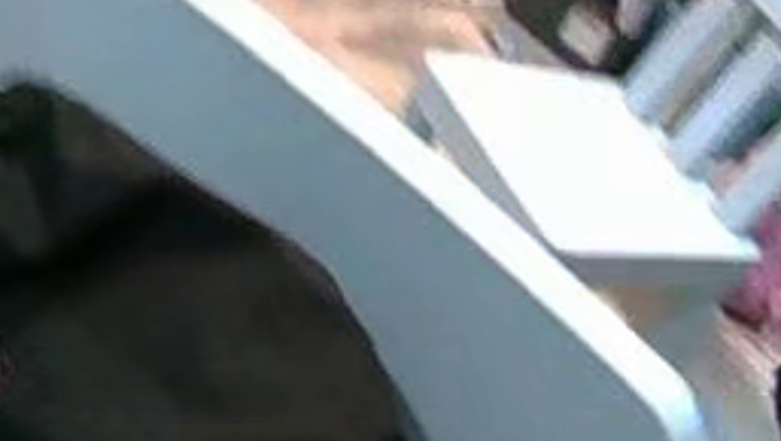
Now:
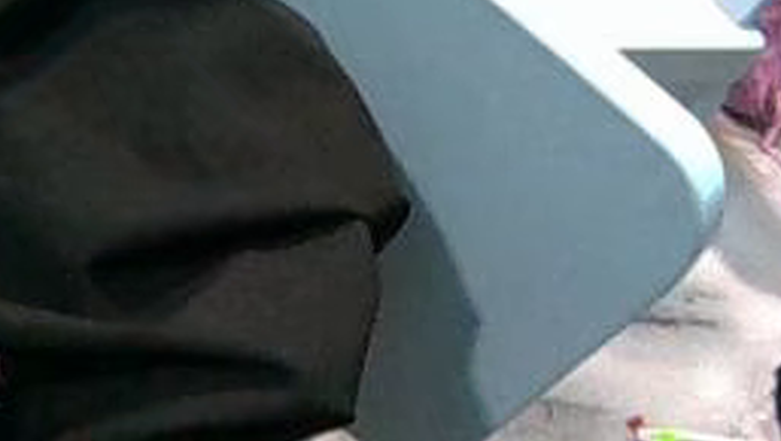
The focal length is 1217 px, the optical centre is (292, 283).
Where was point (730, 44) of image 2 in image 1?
[726, 252]
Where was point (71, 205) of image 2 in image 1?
[99, 431]
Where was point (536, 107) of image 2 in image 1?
[526, 354]
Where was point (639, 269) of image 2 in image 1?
out of view
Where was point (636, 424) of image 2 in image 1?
out of view
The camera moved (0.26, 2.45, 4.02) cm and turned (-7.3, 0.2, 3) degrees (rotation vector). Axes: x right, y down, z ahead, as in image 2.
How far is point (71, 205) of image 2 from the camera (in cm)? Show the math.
Same point in image 1: (99, 431)
Lens distortion: small
Without the rotation = (99, 431) rotated by (7.3, -0.2, -3) degrees = (100, 285)
Shift in y = 285 - 205 = 80 px
Pixels from centre = 285 - 283 = 2 px
Depth = (focal length * move down - pixels from centre * move ahead) / shift = (1217 * 2.45 - 2 * 4.02) / 80 = (2981.65 - 8.04) / 80 = 2973.61 / 80 = 37.2 cm
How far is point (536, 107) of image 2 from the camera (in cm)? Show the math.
Same point in image 1: (526, 354)
Lens distortion: small
Without the rotation = (526, 354) rotated by (7.3, -0.2, -3) degrees = (521, 187)
Shift in y = 187 - 107 = 80 px
Pixels from centre = 187 - 283 = -96 px
Depth = (focal length * move down - pixels from centre * move ahead) / shift = (1217 * 2.45 - (-96) * 4.02) / 80 = (2981.65 - (-385.92)) / 80 = 3367.57 / 80 = 42.1 cm
